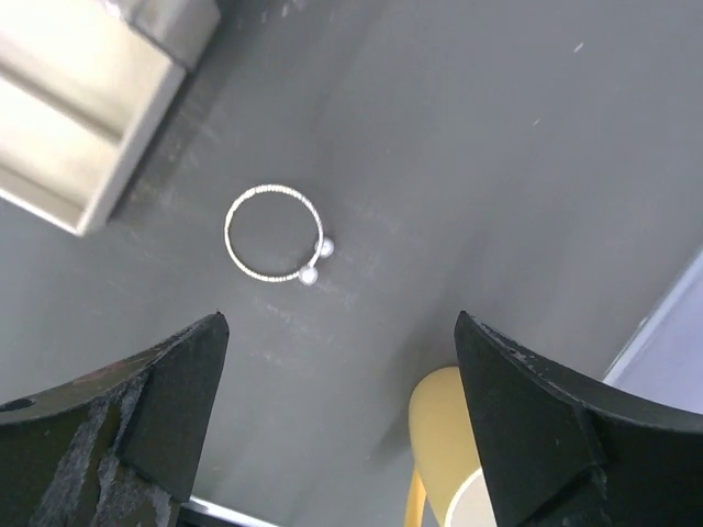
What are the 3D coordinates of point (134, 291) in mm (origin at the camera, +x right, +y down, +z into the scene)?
(-129, 14, 255)

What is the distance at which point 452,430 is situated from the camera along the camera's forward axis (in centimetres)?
24.5

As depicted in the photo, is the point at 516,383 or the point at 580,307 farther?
the point at 580,307

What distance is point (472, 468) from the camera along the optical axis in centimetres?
21.1

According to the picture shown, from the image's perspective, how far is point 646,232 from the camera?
30.2 cm

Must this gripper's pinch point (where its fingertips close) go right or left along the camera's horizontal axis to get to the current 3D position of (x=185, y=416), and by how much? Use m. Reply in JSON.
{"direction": "left", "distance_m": 0.040}

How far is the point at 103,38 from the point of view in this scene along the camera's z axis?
211mm

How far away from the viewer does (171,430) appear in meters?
0.104

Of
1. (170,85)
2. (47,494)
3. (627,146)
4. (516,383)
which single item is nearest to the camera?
(47,494)

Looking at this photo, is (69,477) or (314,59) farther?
(314,59)

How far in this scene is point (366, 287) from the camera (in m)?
0.278

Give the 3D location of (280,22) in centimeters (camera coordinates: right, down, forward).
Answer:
(-3.8, -13.1, 22.8)

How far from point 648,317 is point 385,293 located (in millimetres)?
209

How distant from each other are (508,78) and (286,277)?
180 mm

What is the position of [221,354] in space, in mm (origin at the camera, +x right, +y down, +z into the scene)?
(-44, 29, 144)

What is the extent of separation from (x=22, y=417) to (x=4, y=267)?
0.229 metres

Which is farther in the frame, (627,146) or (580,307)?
(580,307)

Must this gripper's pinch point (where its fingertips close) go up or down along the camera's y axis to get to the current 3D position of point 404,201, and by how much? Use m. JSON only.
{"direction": "up", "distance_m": 0.061}

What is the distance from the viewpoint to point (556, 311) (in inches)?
12.09

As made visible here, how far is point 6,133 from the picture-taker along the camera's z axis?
0.714 ft

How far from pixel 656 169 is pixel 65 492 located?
1.152ft

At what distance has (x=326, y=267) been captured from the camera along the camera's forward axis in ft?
0.886

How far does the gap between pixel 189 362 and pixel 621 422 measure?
0.321 ft

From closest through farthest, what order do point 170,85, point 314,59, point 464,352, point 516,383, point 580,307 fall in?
point 516,383 < point 464,352 < point 170,85 < point 314,59 < point 580,307

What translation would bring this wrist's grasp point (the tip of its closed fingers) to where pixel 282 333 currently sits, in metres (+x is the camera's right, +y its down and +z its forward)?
(-0.040, 0.022, 0.128)

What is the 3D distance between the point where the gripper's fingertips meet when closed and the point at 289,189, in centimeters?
12.7

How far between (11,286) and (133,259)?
0.068m
